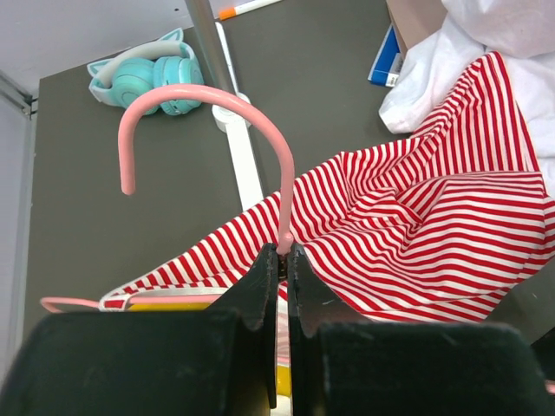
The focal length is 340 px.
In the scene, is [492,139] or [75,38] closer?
[492,139]

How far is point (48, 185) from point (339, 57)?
1.626 feet

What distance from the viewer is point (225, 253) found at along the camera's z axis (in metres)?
0.372

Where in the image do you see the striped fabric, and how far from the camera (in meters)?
[415,226], 0.365 meters

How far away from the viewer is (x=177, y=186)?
0.480 m

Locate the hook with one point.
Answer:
(218, 94)

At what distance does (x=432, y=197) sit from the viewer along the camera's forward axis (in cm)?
36.1

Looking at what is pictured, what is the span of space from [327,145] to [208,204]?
182mm

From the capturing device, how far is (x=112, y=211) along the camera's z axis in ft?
1.586

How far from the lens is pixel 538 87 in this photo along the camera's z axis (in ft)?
1.237

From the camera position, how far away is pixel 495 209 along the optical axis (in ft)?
1.064

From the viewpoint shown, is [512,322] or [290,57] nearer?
[512,322]

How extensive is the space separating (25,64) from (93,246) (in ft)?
1.267

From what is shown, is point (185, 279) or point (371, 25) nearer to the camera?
point (185, 279)

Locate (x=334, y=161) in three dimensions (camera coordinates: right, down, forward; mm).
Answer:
(62, -56, 403)

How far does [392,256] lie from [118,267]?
347mm

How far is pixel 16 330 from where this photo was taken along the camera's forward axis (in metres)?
0.474

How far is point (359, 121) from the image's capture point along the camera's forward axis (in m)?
0.473

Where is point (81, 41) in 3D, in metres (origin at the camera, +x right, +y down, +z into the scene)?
(-0.349, -0.292, 0.584)
